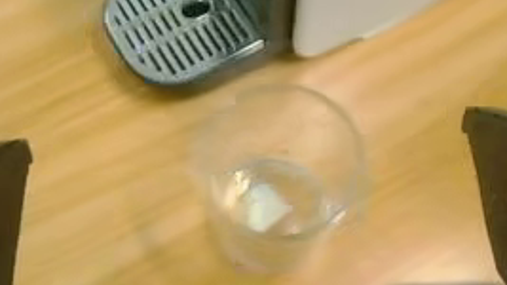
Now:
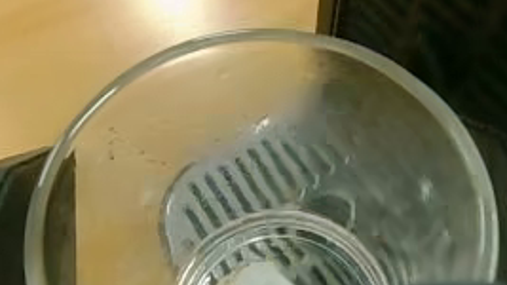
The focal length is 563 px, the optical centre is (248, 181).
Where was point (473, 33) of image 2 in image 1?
out of view
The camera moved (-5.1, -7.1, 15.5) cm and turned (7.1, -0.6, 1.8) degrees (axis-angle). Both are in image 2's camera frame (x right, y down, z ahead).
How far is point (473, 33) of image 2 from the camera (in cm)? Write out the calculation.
In image 1: out of view, so can't triangulate
Estimated depth ≈ 11.5 cm
